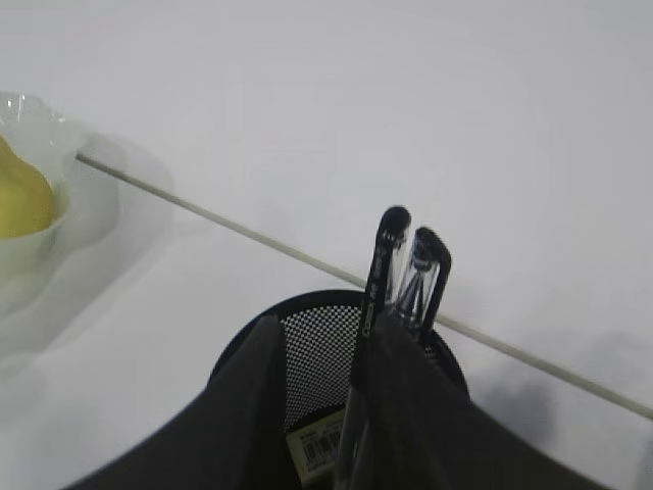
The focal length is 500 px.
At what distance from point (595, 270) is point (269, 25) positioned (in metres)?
0.391

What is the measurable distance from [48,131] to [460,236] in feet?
0.963

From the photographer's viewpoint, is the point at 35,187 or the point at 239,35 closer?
the point at 35,187

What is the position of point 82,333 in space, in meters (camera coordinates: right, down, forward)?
(-0.145, 0.063, 0.298)

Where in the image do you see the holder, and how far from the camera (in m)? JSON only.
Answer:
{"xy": [306, 298], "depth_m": 0.179}

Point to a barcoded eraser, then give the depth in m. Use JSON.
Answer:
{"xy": [320, 445], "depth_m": 0.202}

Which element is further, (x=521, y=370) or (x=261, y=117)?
(x=261, y=117)

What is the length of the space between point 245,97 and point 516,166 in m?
0.235

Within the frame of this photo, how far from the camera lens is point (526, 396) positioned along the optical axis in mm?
249

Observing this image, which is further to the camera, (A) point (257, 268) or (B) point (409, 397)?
(A) point (257, 268)

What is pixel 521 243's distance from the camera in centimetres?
30.8

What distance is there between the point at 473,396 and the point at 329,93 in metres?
0.278

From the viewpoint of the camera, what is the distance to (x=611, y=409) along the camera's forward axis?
9.49 inches

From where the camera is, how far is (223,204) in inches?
14.05

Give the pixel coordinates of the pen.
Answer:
(383, 276)

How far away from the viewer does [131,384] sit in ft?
0.896

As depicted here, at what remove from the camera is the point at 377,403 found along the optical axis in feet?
0.344

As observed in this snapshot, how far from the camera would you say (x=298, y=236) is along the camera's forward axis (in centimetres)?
33.0

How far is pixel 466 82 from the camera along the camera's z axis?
420mm

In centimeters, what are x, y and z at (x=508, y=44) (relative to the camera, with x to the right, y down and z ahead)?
(16.1, -16.2, 45.0)
